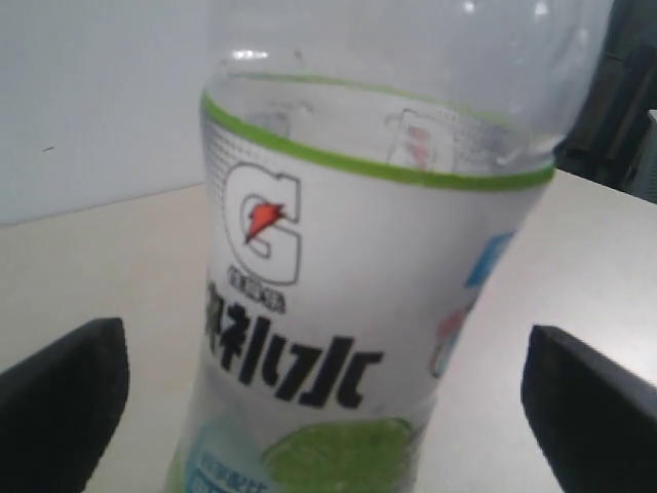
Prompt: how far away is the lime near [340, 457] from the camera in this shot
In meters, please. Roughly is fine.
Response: 0.10 m from the camera.

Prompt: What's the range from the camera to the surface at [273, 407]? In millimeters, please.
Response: 98 mm, roughly.

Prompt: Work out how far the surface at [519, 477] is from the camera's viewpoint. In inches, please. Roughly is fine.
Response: The depth is 7 in.

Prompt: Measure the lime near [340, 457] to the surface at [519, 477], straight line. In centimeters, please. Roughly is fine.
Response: My estimate is 12 cm.

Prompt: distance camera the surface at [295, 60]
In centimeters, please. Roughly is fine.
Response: 39 cm.

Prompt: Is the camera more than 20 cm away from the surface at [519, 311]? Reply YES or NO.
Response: YES

